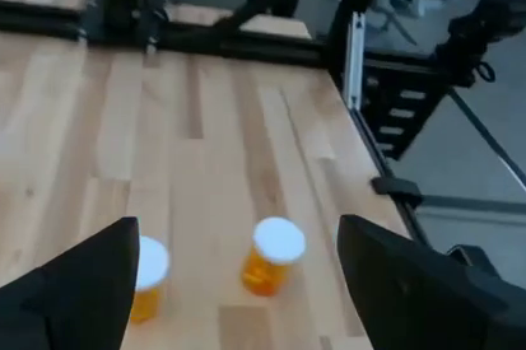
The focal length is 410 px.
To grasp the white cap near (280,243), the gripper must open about 4 centimeters.
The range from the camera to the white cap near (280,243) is 35 centimeters.
